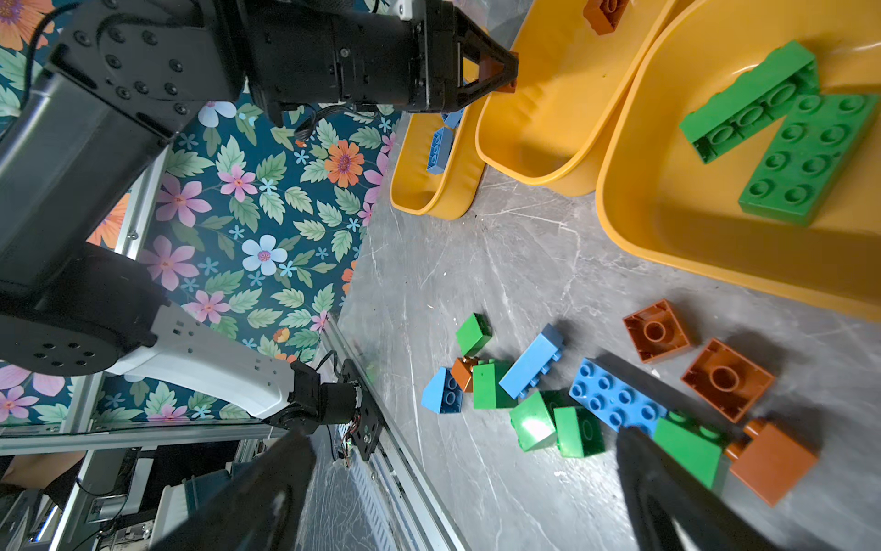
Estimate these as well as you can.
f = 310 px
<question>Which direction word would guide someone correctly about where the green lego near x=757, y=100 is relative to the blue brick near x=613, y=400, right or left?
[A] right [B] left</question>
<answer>[A]</answer>
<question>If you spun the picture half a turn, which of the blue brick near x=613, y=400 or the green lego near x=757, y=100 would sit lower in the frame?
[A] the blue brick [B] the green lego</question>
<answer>[B]</answer>
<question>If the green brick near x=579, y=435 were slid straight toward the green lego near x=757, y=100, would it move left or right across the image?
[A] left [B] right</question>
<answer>[B]</answer>
